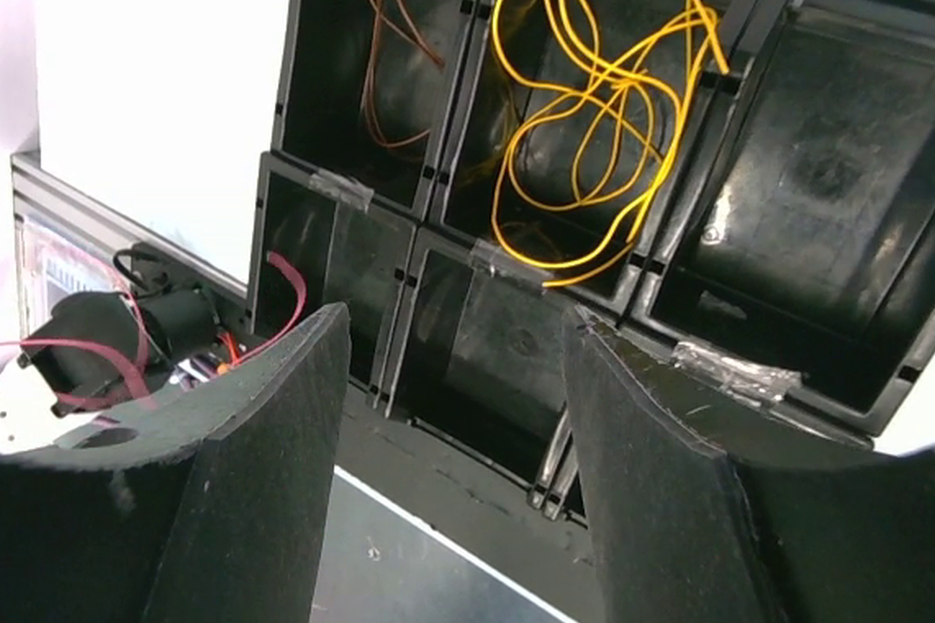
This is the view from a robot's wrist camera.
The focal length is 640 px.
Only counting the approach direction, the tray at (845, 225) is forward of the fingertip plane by 5 in.
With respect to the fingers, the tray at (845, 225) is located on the right.
